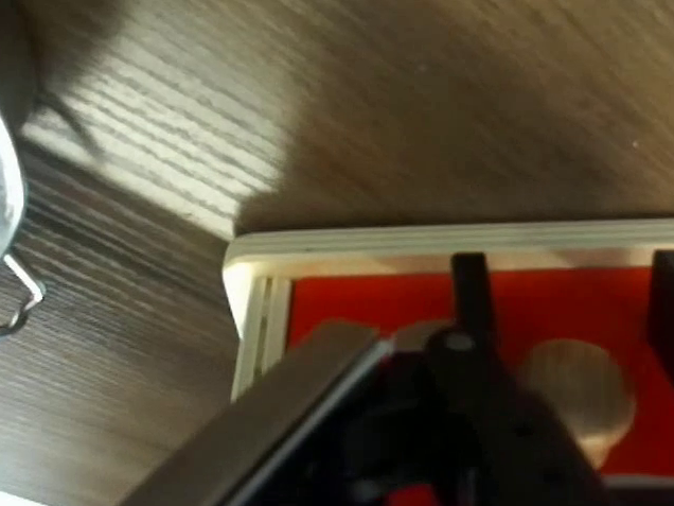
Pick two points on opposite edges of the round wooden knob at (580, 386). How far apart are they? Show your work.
Actual size ≈ 2.5 cm
Edges: (541, 342), (623, 435)
Apparent size = sqrt((623 - 541)^2 + (435 - 342)^2) = 124 px
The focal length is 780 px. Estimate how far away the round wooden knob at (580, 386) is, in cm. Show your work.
Distance from the camera = focal length * actual size / apparent size = 780 * 2.5 / 124 = 15.7 cm
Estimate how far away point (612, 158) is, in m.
0.180
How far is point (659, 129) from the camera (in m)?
0.175
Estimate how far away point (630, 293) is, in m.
0.184
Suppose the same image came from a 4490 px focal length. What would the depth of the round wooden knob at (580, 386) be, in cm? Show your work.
Distance from the camera = focal length * actual size / apparent size = 4490 * 2.5 / 124 = 90.5 cm
